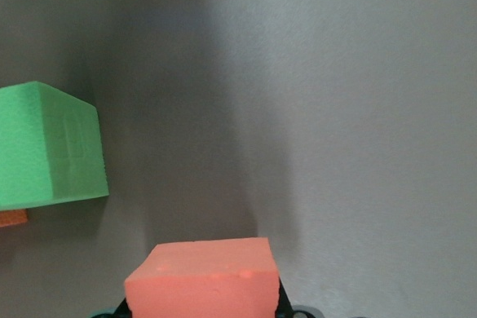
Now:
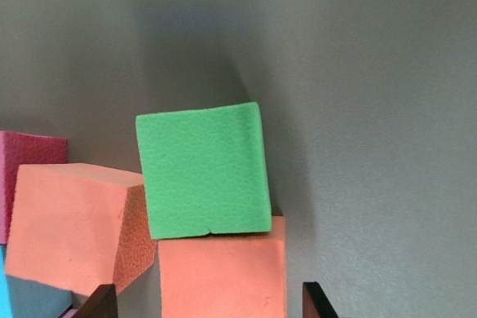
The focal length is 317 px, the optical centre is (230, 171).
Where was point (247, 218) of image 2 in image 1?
[27, 189]
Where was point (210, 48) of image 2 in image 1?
[59, 46]
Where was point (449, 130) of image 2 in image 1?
[268, 124]
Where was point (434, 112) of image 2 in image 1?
[255, 106]
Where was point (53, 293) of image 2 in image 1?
out of view
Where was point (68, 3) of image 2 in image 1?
out of view
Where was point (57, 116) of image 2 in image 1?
out of view
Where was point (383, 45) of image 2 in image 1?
[211, 46]
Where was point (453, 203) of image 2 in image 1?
[273, 192]
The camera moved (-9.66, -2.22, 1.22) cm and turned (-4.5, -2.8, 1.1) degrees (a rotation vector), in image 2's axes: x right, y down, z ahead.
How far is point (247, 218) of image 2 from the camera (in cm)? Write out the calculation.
Match in image 1: (27, 189)
Lens distortion: small
Without the rotation = (27, 189) rotated by (4.5, 2.8, -1.1) degrees = (49, 168)
Disparity in x = 49 - 247 = -198 px
Pixels from centre = 49 - 230 = -181 px
Depth = (focal length * move right - pixels from centre * move ahead) / disparity = (317 * (-9.66) - (-181) * 1.22) / (-198) = (-3062.22 - (-220.82)) / (-198) = -2841.4 / (-198) = 14.4 cm
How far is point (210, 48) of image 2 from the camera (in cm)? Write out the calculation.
Match in image 1: (59, 46)
Lens distortion: small
Without the rotation = (59, 46) rotated by (4.5, 2.8, -1.1) degrees = (71, 23)
Disparity in x = 71 - 210 = -139 px
Pixels from centre = 71 - 230 = -159 px
Depth = (focal length * move right - pixels from centre * move ahead) / disparity = (317 * (-9.66) - (-159) * 1.22) / (-139) = (-3062.22 - (-193.98)) / (-139) = -2868.24 / (-139) = 20.6 cm
